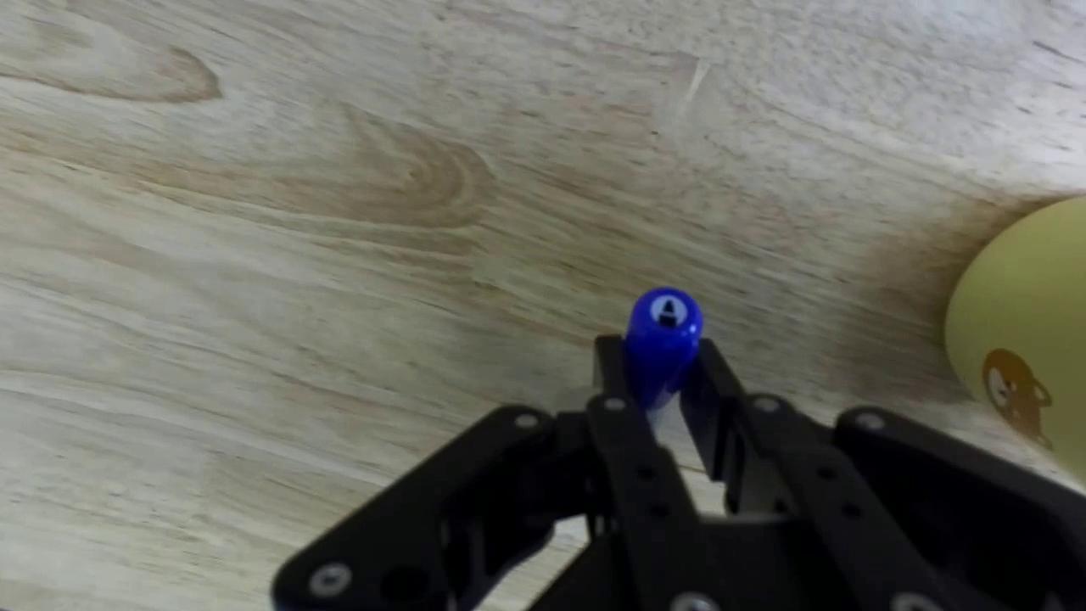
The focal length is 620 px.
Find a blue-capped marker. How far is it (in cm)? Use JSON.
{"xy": [662, 338], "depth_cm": 15.0}
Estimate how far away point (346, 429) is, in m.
0.26
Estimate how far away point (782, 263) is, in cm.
22.8
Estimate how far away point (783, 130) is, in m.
0.21
